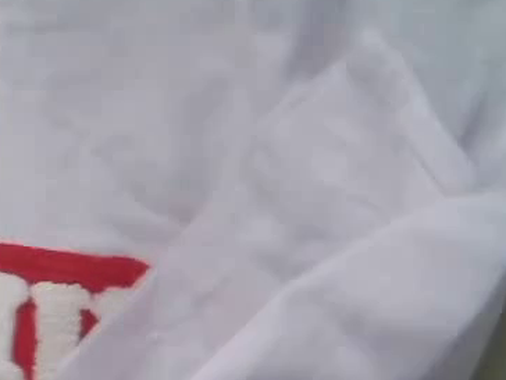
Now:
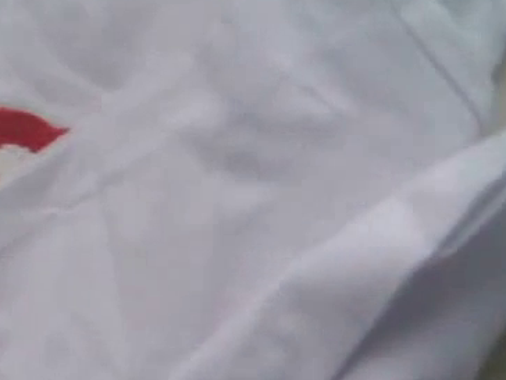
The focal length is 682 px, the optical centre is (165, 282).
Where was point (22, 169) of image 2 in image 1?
[125, 303]
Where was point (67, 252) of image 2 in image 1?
[179, 374]
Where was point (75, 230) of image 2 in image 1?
[183, 352]
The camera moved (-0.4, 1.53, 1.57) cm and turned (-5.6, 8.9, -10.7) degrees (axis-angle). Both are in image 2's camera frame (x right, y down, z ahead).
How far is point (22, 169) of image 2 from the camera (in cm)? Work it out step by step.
In image 1: (125, 303)
Lens distortion: small
Corrected for the turn = (125, 303) rotated by (5.6, -8.9, 10.7) degrees = (20, 218)
Shift in y = 218 − 169 = 49 px
Pixels from centre = 218 − 282 = -64 px
Depth = (focal length × move down − pixels from centre × move ahead) / shift = (682 × 1.53 − (-64) × 1.57) / 49 = (1043.46 − (-100.48)) / 49 = 1143.94 / 49 = 23.3 cm
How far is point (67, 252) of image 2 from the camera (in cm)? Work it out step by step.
In image 1: (179, 374)
Lens distortion: small
Corrected for the turn = (179, 374) rotated by (5.6, -8.9, 10.7) degrees = (62, 299)
Shift in y = 299 − 252 = 47 px
Pixels from centre = 299 − 282 = 17 px
Depth = (focal length × move down − pixels from centre × move ahead) / shift = (682 × 1.53 − 17 × 1.57) / 47 = (1043.46 − 26.69) / 47 = 1016.77 / 47 = 21.6 cm
